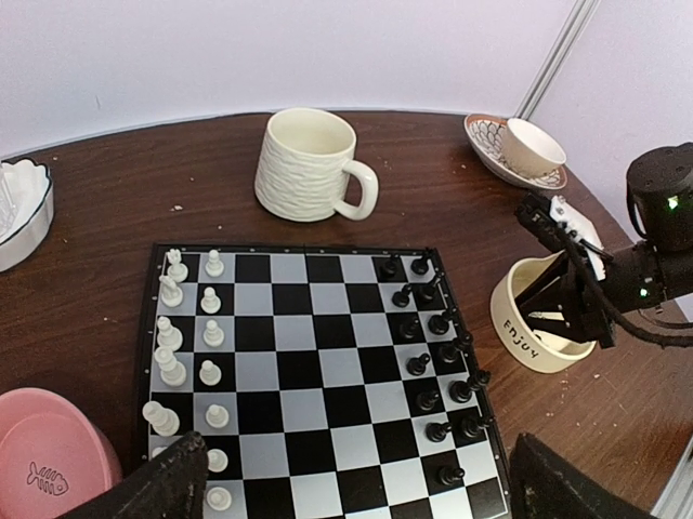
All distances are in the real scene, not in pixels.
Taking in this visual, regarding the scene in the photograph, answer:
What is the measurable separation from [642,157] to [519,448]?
0.26 m

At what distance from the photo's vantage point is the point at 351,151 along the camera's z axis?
0.34m

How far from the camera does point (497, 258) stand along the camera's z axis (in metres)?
0.42

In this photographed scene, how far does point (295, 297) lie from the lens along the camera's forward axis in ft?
0.99

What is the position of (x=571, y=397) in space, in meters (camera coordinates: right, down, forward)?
(0.229, 0.136, 0.327)

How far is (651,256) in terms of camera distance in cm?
23.3

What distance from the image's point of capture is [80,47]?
1.004ft

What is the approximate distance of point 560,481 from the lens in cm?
6.4

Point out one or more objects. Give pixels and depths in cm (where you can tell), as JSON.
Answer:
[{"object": "brown table", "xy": [120, 261], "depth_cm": 29.2}, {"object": "ribbed cream mug", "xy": [309, 162], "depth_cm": 31.8}, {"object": "board", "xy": [315, 358], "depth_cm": 27.3}, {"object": "pink bowl", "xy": [49, 460]}]

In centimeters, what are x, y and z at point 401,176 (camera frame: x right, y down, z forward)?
(6.0, -12.5, 47.3)

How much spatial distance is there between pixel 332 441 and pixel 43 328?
263mm

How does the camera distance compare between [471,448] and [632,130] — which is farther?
[632,130]

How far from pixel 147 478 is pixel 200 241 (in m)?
0.30

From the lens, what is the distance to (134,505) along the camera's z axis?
0.06 metres

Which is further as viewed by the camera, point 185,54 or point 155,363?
point 185,54

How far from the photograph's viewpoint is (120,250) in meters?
0.30

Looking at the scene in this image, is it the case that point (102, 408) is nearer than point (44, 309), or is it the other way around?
point (102, 408)

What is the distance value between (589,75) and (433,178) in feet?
1.73
